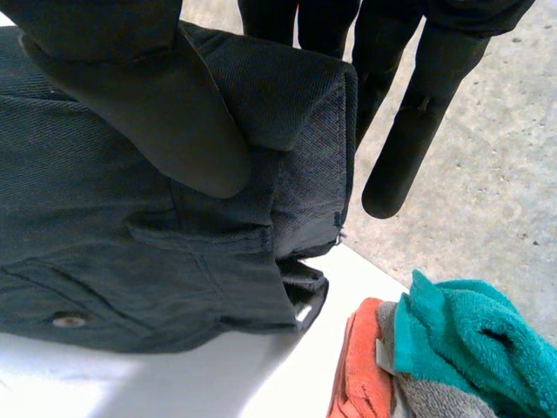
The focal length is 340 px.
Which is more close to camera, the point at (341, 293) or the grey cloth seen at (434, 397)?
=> the grey cloth seen at (434, 397)
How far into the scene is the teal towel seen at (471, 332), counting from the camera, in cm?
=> around 26.6 cm
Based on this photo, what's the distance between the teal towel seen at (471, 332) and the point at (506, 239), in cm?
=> around 43.0 cm
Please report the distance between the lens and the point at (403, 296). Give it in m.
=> around 0.435 m
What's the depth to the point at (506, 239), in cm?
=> around 60.8 cm
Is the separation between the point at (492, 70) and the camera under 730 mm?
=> yes
